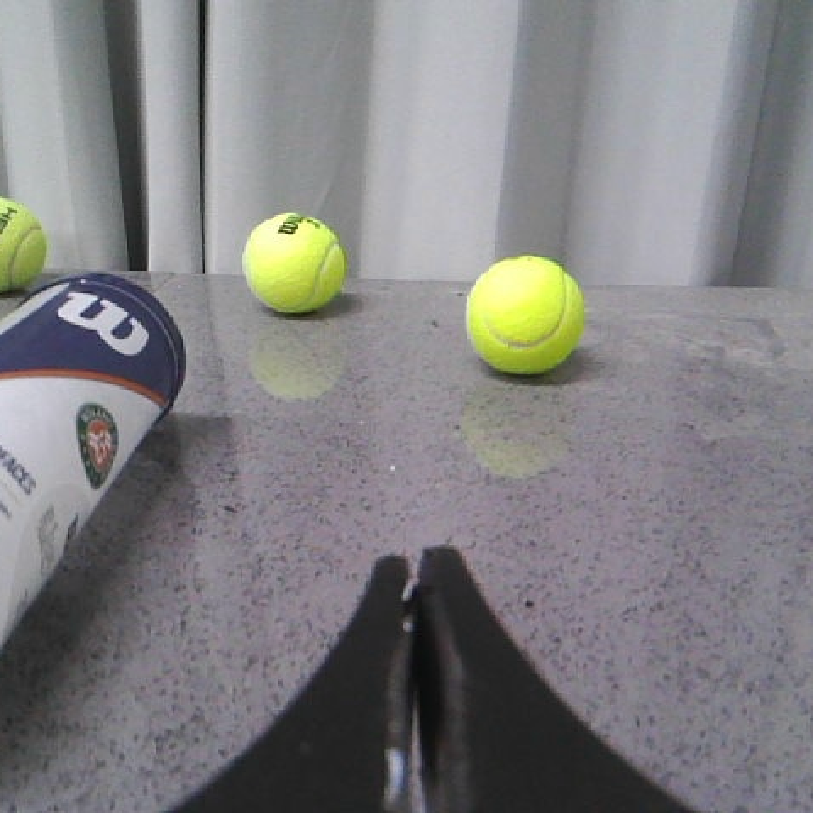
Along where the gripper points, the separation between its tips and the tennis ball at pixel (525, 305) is 34 cm.
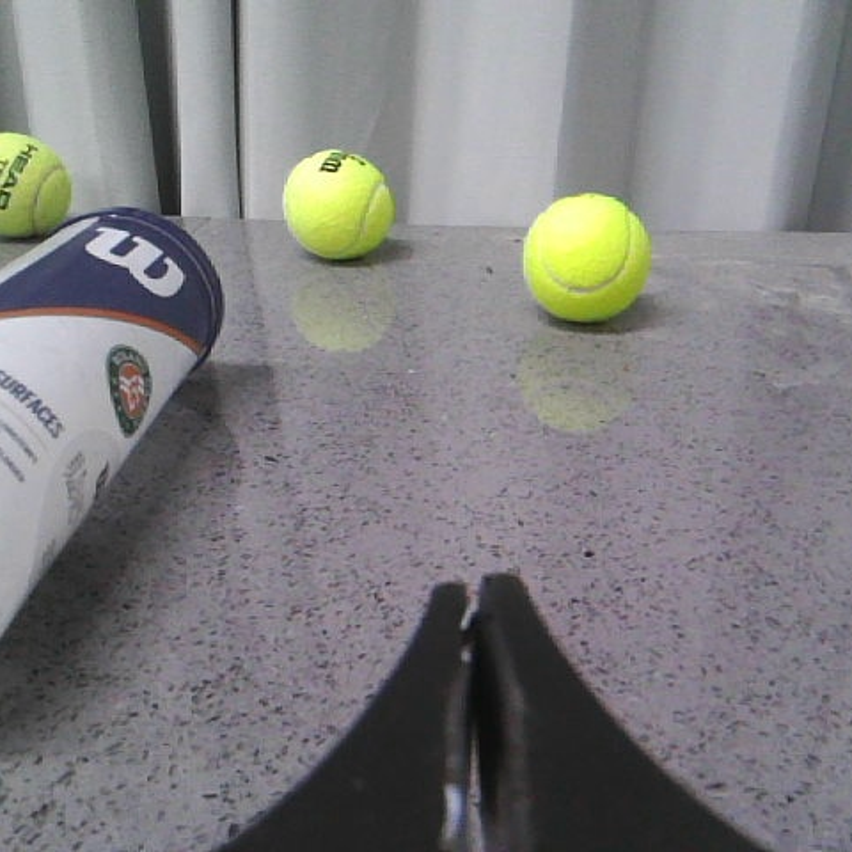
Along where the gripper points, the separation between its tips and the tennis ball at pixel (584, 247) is 34 cm.
